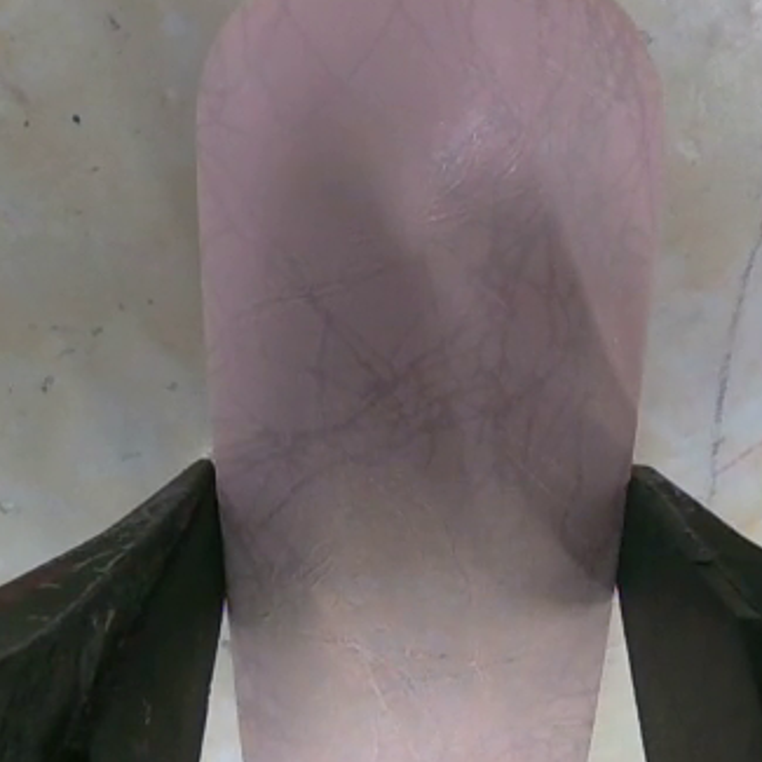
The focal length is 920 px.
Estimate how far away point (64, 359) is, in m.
0.162
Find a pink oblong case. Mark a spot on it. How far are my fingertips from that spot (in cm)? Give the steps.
Where the fingertips would meet: at (436, 482), depth ~ 14.9 cm
Pink oblong case: at (425, 256), depth ~ 12.0 cm
Forward = object depth - fingertip depth = 12.0 - 14.9 = -2.9 cm
Right of the fingertips ~ -0.1 cm
Down from the fingertips ~ -3.3 cm
Distance = sqrt(forward**2 + right**2 + down**2) = sqrt((-2.9)**2 + (-0.1)**2 + (-3.3)**2) = 4.4 cm
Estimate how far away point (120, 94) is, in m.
0.145
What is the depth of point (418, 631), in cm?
13.8
